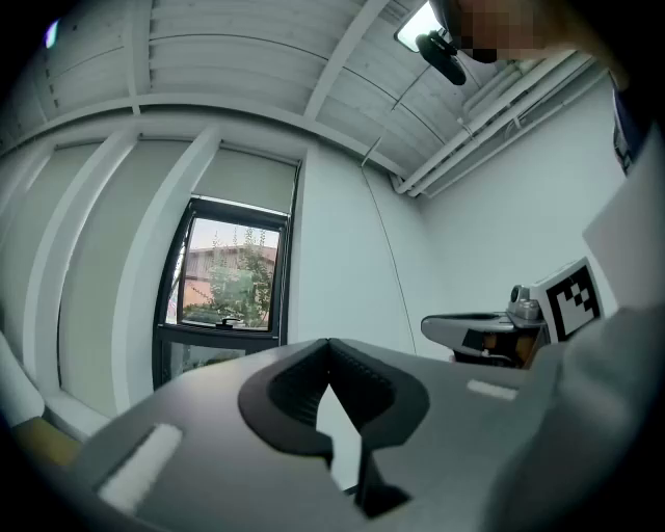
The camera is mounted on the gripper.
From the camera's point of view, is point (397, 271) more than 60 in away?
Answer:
No
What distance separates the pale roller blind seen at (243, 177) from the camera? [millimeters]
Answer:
1038 mm
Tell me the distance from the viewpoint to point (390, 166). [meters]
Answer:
1.477 m
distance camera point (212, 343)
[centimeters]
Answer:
69.0 cm
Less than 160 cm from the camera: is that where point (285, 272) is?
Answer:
Yes
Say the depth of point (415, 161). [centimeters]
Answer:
156.3 cm
